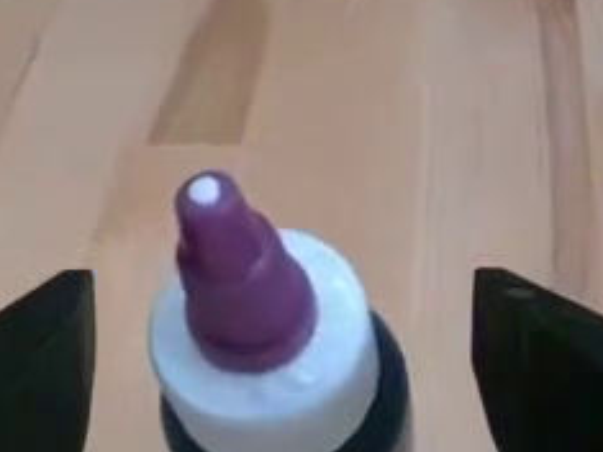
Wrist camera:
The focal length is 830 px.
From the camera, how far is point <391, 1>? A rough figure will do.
Maybe 264mm.
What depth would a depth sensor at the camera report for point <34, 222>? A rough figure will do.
It's roughly 235mm from the lens.
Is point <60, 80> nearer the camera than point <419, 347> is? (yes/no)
No.
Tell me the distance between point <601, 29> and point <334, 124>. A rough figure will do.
They're about 82mm apart.
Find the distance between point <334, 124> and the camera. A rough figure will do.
That's 240mm.
